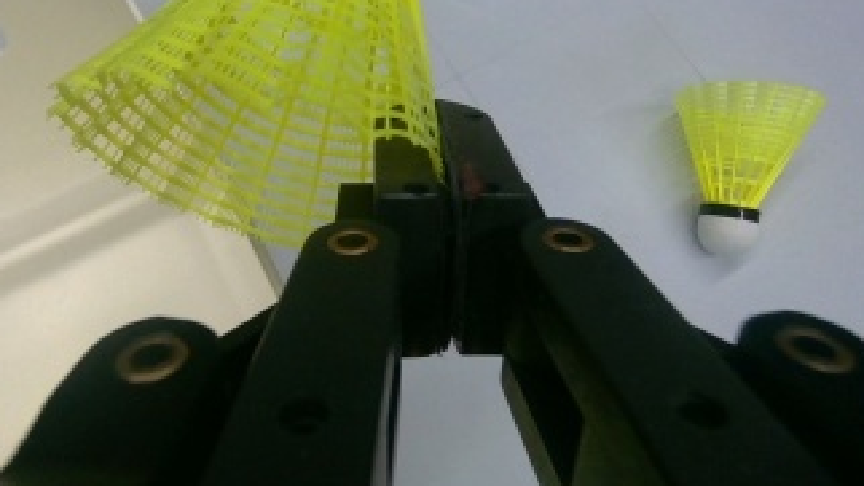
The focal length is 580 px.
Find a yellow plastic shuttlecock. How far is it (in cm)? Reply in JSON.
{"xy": [747, 116], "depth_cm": 26.3}
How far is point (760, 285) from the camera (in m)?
0.289
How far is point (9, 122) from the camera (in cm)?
23.8
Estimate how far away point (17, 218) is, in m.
0.273
